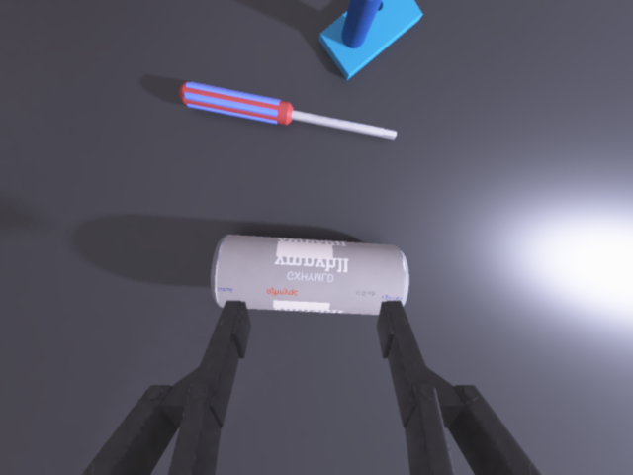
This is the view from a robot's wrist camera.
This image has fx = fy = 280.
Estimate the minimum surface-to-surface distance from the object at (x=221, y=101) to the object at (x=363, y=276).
3 inches
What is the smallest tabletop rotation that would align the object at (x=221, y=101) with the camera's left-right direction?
10 degrees
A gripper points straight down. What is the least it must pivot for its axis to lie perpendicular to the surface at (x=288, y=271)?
20 degrees
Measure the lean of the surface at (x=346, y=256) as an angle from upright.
41 degrees
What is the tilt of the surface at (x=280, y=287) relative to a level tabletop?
4 degrees
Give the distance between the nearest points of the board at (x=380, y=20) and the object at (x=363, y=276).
5 inches
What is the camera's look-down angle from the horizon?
80 degrees
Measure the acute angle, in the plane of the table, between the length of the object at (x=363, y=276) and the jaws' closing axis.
4 degrees
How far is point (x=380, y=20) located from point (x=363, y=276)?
7 inches
